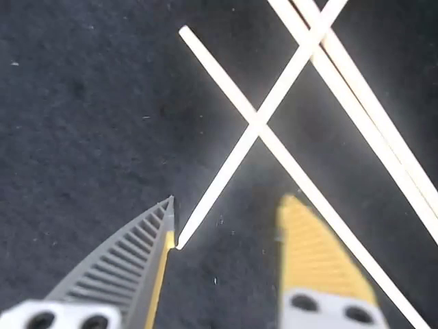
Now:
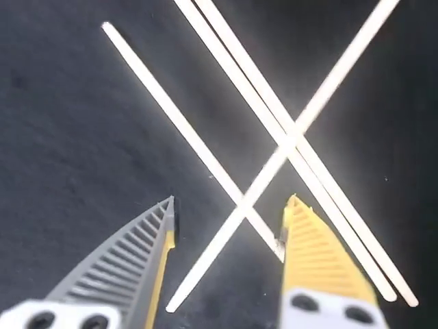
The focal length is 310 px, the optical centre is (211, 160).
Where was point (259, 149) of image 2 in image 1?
[358, 163]
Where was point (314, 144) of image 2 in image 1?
[422, 156]
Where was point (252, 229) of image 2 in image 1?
[346, 247]
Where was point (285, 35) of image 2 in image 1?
[394, 35]
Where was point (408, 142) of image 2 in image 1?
out of view
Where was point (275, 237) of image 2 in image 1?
[371, 254]
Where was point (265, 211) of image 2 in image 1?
[361, 228]
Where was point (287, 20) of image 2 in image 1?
[397, 17]
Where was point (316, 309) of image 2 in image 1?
on the gripper
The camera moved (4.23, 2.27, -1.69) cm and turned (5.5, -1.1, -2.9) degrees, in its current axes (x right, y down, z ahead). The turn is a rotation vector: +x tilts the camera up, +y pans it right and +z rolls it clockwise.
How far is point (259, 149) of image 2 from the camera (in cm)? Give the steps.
Match in image 1: (358, 163)
Lens distortion: small
Corrected for the turn = (358, 163) rotated by (-5.5, 1.1, 2.9) degrees = (365, 201)
Shift in x = 365 - 259 = 106 px
Pixels from centre = 365 - 211 = 154 px
Depth = (focal length × move right - pixels from centre × move ahead) / shift = (310 × 4.23 - 154 × (-1.69)) / 106 = (1311.3 - (-260.26)) / 106 = 1571.56 / 106 = 14.8 cm
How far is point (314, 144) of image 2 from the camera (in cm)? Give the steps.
Match in image 1: (422, 156)
Lens distortion: small
Corrected for the turn = (422, 156) rotated by (-5.5, 1.1, 2.9) degrees = (431, 197)
Shift in x = 431 - 314 = 117 px
Pixels from centre = 431 - 211 = 220 px
Depth = (focal length × move right - pixels from centre × move ahead) / shift = (310 × 4.23 - 220 × (-1.69)) / 117 = (1311.3 - (-371.8)) / 117 = 1683.1 / 117 = 14.4 cm
